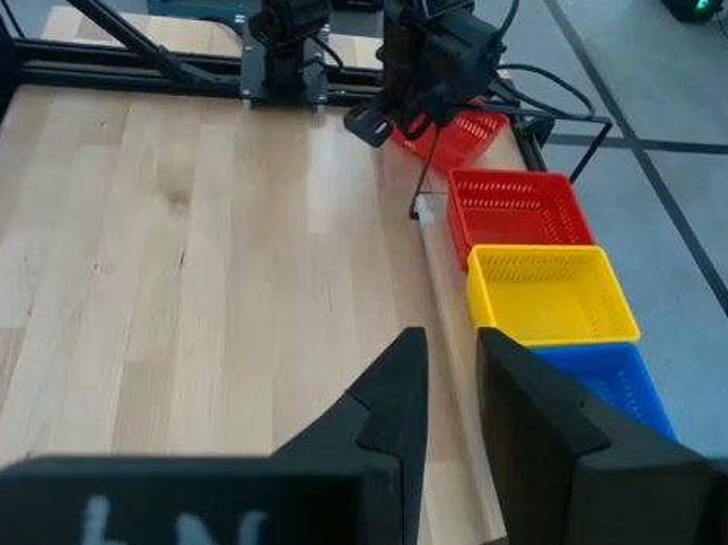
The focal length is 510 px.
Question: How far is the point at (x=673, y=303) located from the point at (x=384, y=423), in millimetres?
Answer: 2065

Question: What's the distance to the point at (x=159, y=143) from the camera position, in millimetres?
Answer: 692

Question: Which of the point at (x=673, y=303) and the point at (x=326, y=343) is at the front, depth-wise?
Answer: point at (x=326, y=343)

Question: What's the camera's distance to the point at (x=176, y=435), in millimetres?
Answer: 487

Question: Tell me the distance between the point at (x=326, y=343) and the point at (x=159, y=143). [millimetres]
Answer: 364

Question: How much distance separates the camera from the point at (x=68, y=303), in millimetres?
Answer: 548

